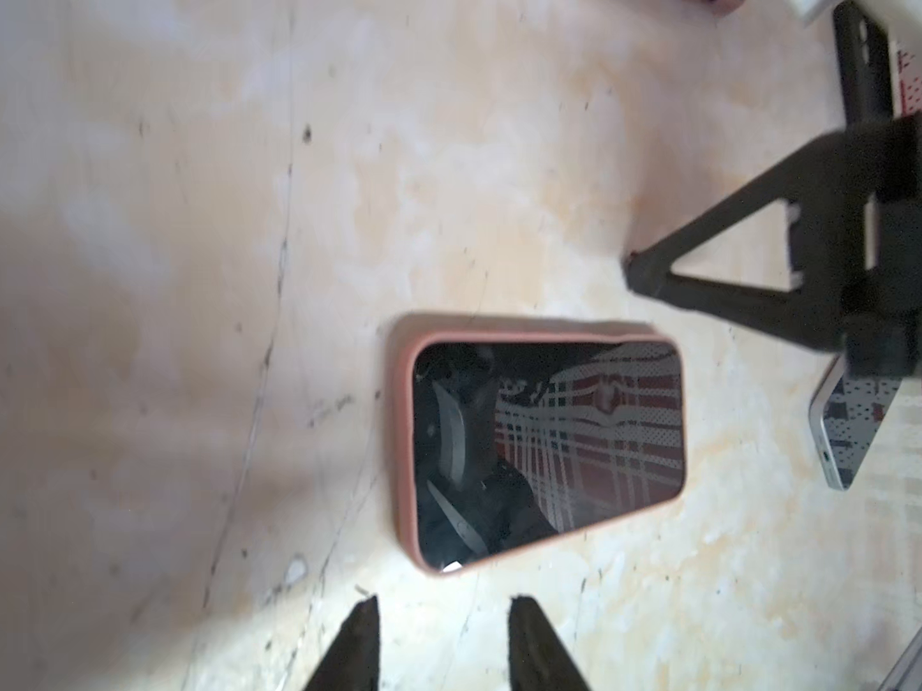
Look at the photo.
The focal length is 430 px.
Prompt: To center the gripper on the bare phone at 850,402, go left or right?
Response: Right.

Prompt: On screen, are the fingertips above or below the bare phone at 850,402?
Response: Below.

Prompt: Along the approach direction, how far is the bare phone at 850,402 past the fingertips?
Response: 21.0 cm.

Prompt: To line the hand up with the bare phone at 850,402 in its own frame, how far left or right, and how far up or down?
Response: Right 30.1 cm, then down 6.9 cm.

